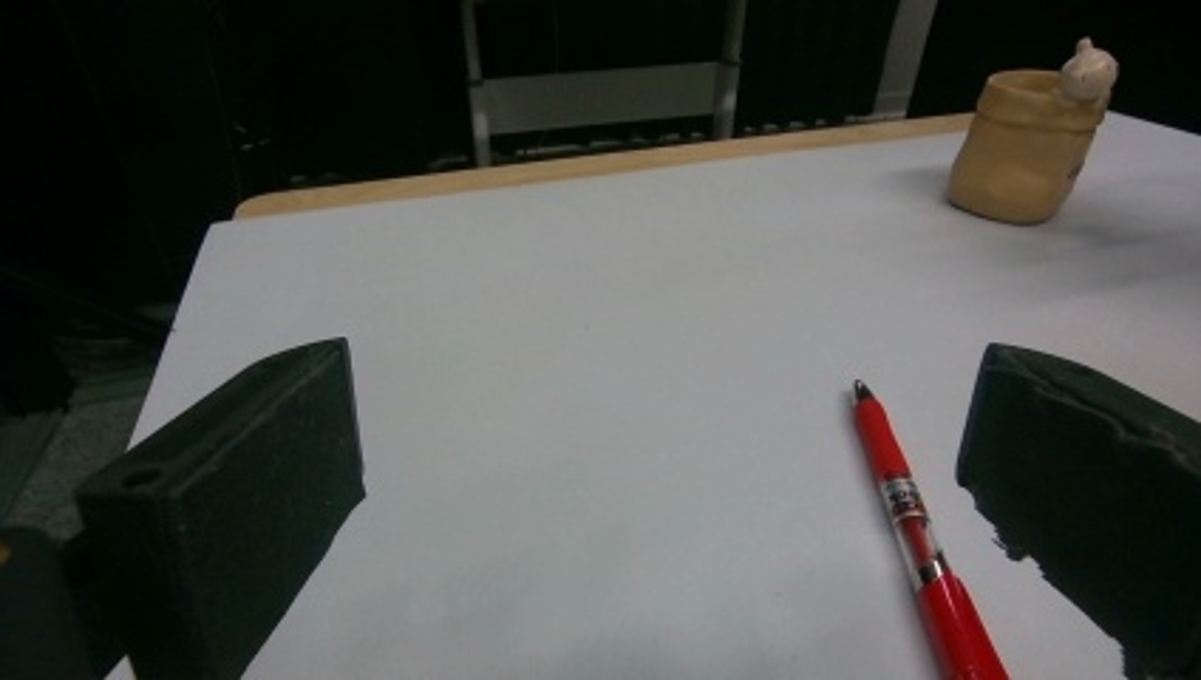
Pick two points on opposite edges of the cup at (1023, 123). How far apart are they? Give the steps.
Real size ≈ 6.9 cm
Edges: (979, 106), (1089, 150)
Size in the image = √((1089 − 979)² + (150 − 106)²) = 118 px
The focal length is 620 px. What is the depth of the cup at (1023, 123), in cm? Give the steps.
Depth = focal length × real size ÷ size in the image = 620 × 6.9 ÷ 118 = 36.3 cm
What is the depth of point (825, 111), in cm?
272.5
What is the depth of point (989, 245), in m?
0.375
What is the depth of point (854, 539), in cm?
20.3
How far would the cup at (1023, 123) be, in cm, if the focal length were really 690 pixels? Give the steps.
Depth = focal length × real size ÷ size in the image = 690 × 6.9 ÷ 118 = 40.3 cm
